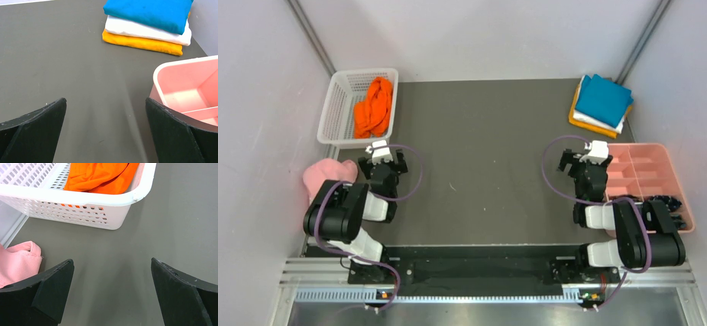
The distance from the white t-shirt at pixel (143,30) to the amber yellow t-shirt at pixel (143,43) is 1.2 inches.
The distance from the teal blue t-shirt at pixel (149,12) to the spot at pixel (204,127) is 9.4 inches.
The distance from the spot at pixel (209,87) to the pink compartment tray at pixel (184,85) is 1.7 inches.
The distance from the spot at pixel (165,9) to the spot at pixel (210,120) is 8.4 inches.
